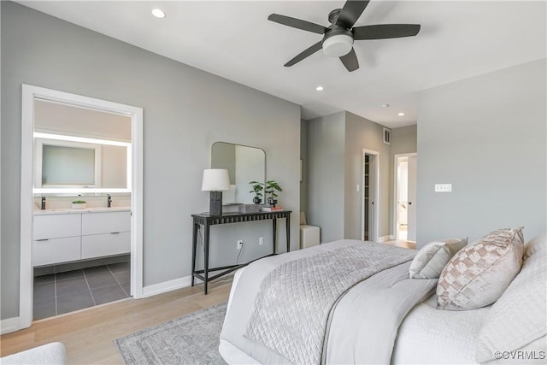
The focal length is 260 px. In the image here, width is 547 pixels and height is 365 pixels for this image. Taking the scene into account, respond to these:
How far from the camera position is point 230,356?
1606 mm

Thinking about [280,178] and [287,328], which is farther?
[280,178]

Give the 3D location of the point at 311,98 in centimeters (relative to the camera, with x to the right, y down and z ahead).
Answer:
(62, -137, 421)

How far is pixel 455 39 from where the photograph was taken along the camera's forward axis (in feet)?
8.26

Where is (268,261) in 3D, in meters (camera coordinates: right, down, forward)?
(-0.03, 0.53, 1.74)

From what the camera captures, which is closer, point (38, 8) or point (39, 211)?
point (38, 8)

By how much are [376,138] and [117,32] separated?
16.4 feet

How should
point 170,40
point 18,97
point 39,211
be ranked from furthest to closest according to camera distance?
1. point 39,211
2. point 170,40
3. point 18,97

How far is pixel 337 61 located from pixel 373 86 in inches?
40.5

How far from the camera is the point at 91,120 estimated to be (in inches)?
160

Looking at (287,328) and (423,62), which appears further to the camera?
(423,62)

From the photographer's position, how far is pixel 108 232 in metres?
3.83

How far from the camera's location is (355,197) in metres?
5.14

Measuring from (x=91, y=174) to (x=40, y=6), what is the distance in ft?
8.51

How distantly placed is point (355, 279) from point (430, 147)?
124 inches

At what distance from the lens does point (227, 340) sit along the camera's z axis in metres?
1.58

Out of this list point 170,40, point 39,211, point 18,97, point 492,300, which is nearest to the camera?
point 492,300

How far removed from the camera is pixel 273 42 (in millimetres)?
2594

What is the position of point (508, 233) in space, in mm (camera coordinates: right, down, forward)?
(1167, 255, 1277)

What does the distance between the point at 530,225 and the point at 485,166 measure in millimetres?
809

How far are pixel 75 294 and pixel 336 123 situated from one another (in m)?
4.68

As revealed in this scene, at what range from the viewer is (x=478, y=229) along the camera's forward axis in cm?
332

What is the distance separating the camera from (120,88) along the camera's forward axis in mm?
2660
